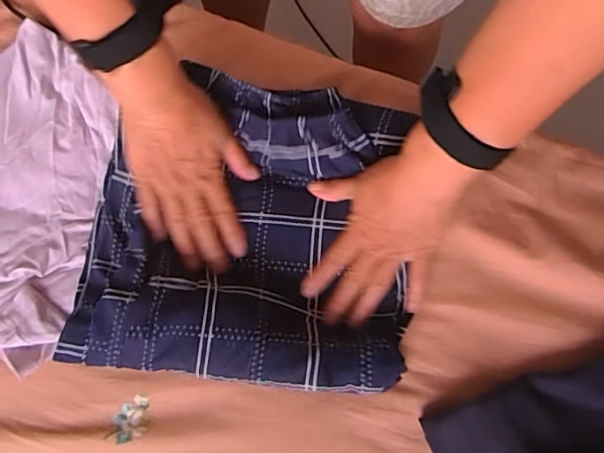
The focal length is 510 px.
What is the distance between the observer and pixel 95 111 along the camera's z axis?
1.529 feet

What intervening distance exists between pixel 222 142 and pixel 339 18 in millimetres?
527

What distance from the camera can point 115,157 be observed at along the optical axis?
0.45m

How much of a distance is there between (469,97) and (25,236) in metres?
0.39

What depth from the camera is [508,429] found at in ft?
1.37

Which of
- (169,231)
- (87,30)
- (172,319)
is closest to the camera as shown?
(87,30)

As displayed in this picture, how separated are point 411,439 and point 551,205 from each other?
0.24 metres

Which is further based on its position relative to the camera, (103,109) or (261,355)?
(103,109)

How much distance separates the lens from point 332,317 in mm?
448

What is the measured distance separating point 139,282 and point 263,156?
0.16 meters

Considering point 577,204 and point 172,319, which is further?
point 577,204

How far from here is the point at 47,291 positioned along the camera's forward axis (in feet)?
1.46

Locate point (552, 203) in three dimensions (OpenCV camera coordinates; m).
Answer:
(0.227, -0.020, 0.474)

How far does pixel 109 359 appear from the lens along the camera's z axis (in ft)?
1.29

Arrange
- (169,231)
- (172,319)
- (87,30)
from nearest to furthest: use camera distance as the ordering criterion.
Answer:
(87,30) < (172,319) < (169,231)

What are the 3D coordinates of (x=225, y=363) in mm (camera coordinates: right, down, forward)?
(-61, 107, 400)

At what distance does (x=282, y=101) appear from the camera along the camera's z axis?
0.45 metres

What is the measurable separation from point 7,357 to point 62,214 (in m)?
0.13

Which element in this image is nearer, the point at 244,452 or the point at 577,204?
the point at 244,452

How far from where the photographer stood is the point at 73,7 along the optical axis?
1.019 feet

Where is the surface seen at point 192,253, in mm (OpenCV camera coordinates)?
(-96, 24, 443)

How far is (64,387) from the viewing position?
44.0cm

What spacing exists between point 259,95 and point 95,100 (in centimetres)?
15.4
